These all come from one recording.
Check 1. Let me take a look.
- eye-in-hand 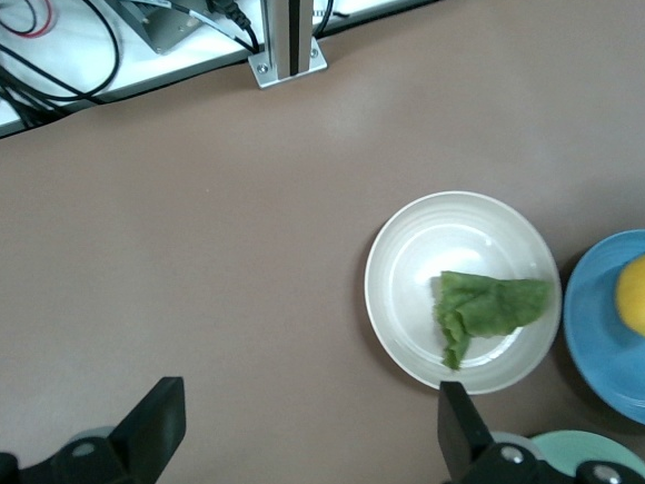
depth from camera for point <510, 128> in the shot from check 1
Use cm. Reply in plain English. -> 48.6cm, roughly.
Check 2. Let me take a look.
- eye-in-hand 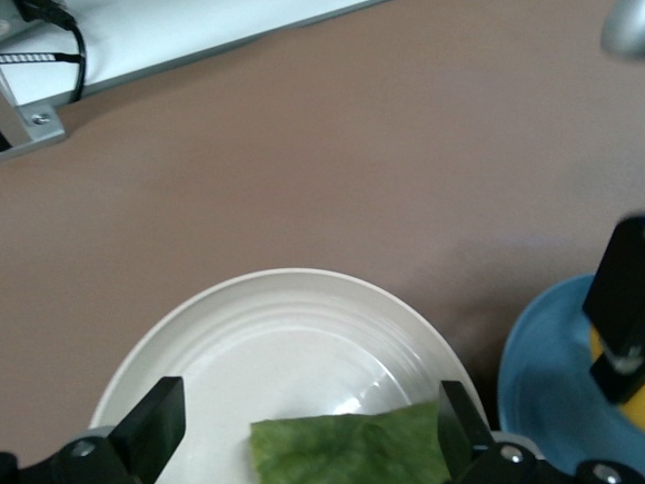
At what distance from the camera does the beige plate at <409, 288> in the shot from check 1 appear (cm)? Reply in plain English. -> Around 43.3cm.
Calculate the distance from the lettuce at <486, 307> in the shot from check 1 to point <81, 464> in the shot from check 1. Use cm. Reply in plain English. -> ~37.9cm
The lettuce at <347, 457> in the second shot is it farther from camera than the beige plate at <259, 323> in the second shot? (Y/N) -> N
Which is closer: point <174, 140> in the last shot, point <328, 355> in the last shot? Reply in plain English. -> Closer: point <328, 355> in the last shot
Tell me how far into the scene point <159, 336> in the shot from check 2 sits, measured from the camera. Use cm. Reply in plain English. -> About 23.3cm.
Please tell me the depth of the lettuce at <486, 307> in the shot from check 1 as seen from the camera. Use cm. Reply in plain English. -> 41.3cm from the camera.
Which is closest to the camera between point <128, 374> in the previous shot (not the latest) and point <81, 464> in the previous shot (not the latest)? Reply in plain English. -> Point <81, 464> in the previous shot (not the latest), it seems.
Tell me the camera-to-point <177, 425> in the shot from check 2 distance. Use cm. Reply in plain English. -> Roughly 14.7cm.
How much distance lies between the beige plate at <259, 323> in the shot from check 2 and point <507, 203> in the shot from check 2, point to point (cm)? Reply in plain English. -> Roughly 21.3cm in a straight line.
